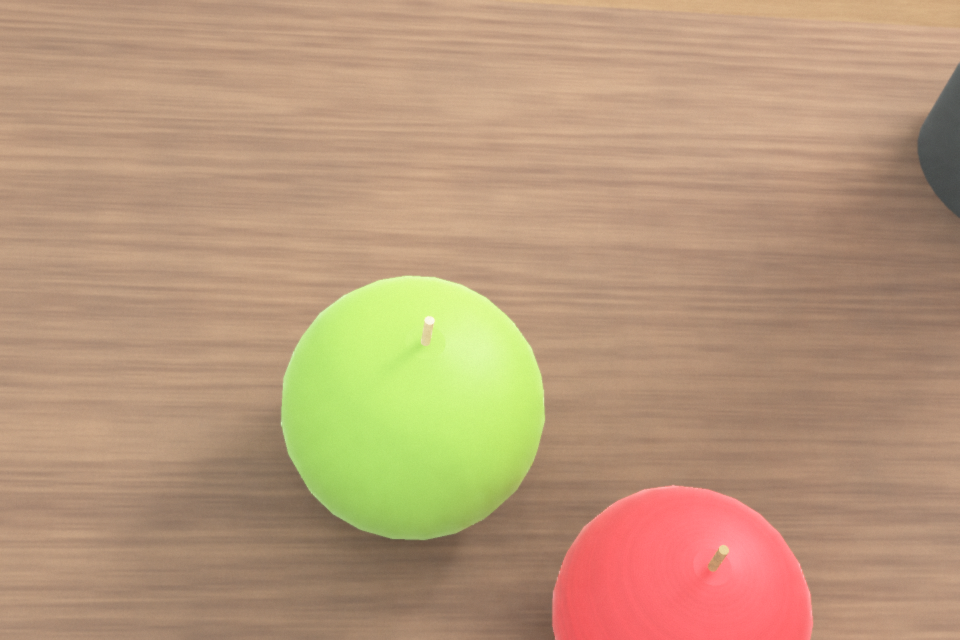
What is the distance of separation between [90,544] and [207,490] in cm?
3.6

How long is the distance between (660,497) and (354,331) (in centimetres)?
9.1

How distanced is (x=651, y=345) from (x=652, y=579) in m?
0.126

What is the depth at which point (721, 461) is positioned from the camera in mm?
432

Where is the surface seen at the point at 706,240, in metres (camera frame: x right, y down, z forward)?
(0.078, -0.028, 0.480)

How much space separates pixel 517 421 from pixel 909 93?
0.840 feet

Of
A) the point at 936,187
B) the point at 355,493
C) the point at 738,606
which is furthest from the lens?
the point at 936,187

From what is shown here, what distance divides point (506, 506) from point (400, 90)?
16.7 centimetres

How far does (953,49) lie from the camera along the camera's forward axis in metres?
0.552

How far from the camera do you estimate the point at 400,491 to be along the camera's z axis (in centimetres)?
35.8

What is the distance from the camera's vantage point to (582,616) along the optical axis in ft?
1.142

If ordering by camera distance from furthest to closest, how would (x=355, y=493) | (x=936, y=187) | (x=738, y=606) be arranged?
(x=936, y=187)
(x=355, y=493)
(x=738, y=606)

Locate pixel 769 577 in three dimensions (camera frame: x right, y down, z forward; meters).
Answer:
(0.072, 0.064, 0.345)

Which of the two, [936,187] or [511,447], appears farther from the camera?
[936,187]

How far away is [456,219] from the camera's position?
1.544ft

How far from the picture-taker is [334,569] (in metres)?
0.395

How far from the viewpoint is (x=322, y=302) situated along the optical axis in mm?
445

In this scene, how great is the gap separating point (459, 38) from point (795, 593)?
0.258 metres

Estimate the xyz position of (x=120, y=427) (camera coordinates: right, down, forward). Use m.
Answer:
(-0.106, 0.032, 0.411)

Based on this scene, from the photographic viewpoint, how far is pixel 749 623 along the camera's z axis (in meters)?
0.337

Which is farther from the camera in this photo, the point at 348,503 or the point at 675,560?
the point at 348,503

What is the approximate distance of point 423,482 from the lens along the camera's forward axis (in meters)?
0.357
